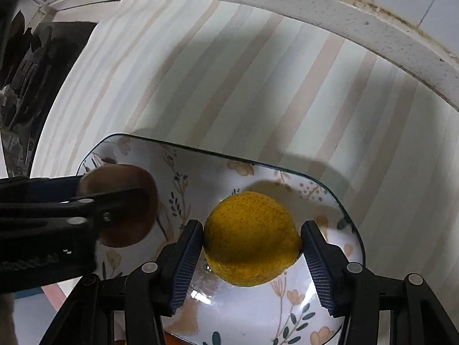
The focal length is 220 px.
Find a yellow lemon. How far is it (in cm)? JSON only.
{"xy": [251, 238], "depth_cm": 10.4}
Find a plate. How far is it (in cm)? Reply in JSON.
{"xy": [252, 328], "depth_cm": 14.5}
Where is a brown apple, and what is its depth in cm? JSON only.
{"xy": [137, 230], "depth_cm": 12.2}
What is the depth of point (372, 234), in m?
0.147
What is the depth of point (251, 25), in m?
0.187
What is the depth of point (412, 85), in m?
0.150
